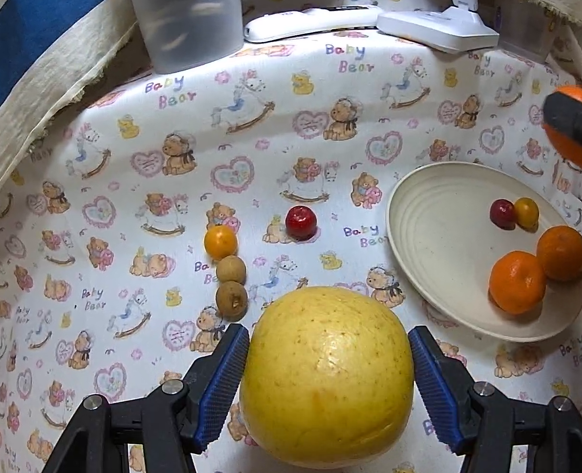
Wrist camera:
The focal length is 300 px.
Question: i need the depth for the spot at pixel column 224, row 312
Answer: 20.1 cm

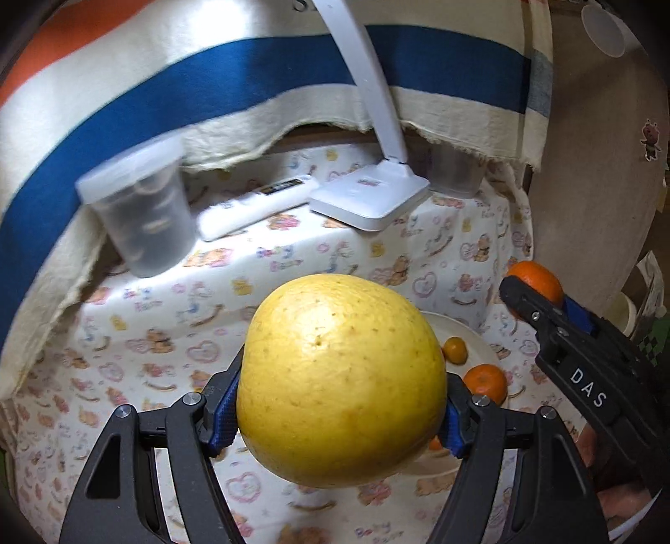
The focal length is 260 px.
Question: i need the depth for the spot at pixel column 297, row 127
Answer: 27.1 cm

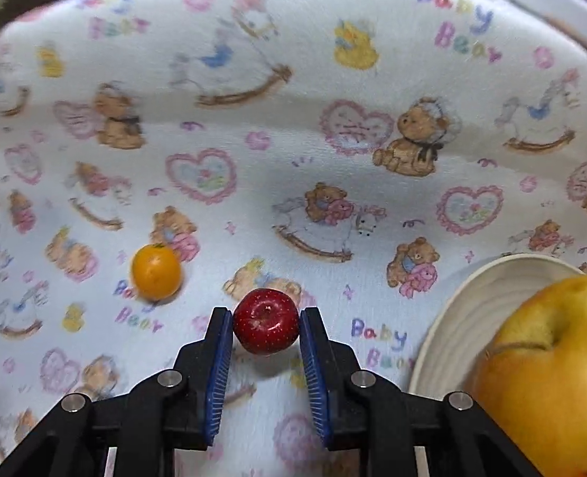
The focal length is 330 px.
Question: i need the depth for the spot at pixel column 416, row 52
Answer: 9.6 cm

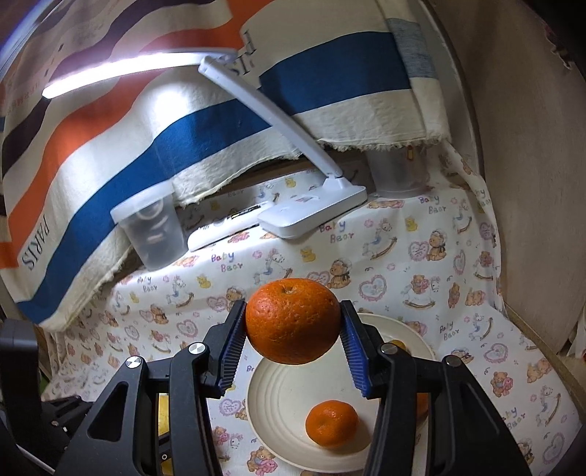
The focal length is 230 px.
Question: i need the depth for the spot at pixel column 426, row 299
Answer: 23.9 cm

